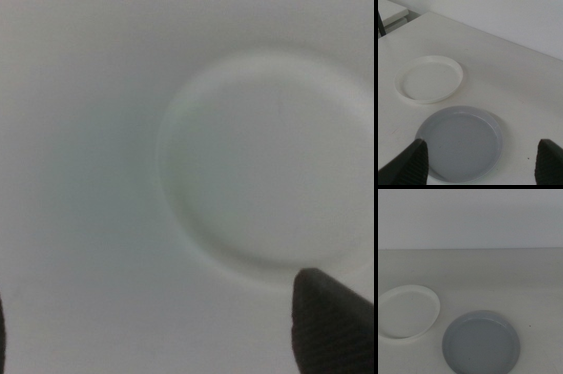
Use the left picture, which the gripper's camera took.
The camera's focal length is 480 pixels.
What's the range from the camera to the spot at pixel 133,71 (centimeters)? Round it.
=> 38 cm
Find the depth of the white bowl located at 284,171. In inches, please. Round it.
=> 15 in
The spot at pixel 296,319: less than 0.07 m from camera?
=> nope
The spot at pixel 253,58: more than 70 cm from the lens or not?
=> nope
